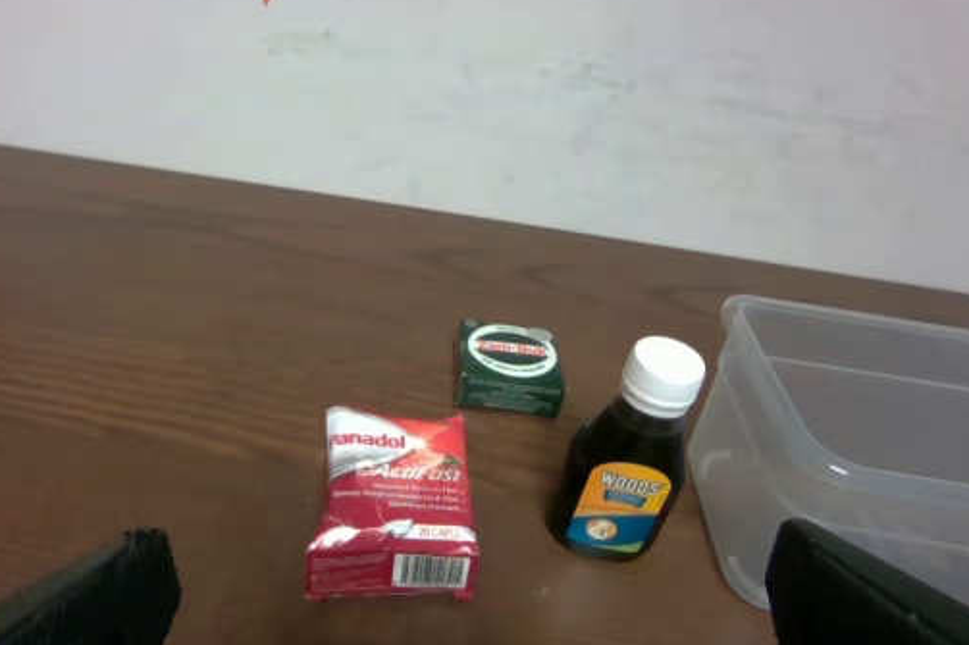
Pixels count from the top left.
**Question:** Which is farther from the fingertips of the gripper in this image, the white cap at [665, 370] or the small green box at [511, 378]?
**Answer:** The small green box.

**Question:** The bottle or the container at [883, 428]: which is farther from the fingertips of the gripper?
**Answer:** The container.

